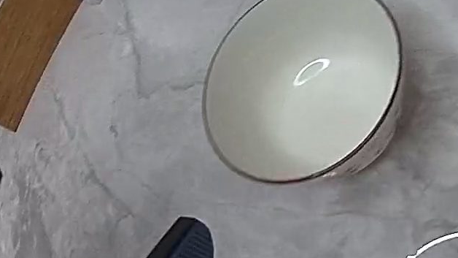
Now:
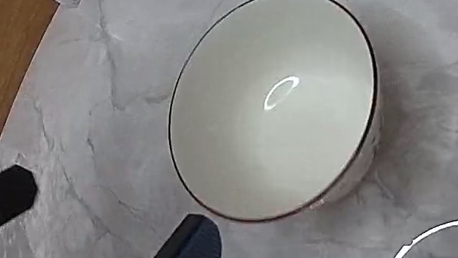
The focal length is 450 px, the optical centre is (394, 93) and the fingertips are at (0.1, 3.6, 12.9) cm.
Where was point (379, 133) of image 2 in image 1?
[401, 107]
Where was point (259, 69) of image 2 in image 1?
[292, 49]
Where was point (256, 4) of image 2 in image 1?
out of view
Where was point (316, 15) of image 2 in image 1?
[347, 2]
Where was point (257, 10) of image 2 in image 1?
out of view
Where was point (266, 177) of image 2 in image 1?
[296, 144]
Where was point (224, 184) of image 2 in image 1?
[257, 149]
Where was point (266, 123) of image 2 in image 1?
[297, 98]
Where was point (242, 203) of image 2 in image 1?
[272, 170]
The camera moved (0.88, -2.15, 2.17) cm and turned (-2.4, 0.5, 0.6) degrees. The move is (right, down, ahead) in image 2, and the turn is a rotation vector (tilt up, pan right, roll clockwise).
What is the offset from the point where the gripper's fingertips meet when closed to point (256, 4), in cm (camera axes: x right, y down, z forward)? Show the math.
In image 1: out of view, so can't triangulate
Depth ≈ 23.7 cm
Right of the camera ≈ -7.6 cm
Down from the camera ≈ -4.9 cm
Offset = (right, down, depth) - fingertips = (-7.6, -4.9, 23.7) - (0.1, 3.6, 12.9) = (-7.7, -8.5, 10.8) cm
Would closing now pinch that exact spot? no
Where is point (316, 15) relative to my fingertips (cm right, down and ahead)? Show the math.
In image 1: (347, 2)
Lens distortion: small
Corrected for the turn = (347, 2) rotated by (2.4, -0.5, -0.6) degrees = (342, -17)
Parallax in y = -17 - 15 = -32 px
Pixels from centre = -17 - 93 = -110 px
Depth = (focal length * move down - pixels from centre * move ahead) / parallax = (450 * (-2.15) - (-110) * 2.17) / (-32) = (-967.5 - (-238.7)) / (-32) = -728.8 / (-32) = 22.8 cm
Right of the camera = (x - centre x) * depth / focal length = (316 - 394) * 22.8 / 450 = -4.0 cm
Down from the camera = (y - centre y) * depth / focal length = (15 - 93) * 22.8 / 450 = -4.0 cm
Offset = (right, down, depth) - fingertips = (-4.0, -4.0, 22.8) - (0.1, 3.6, 12.9) = (-4.1, -7.6, 9.9) cm
Would closing now pinch that exact spot? no
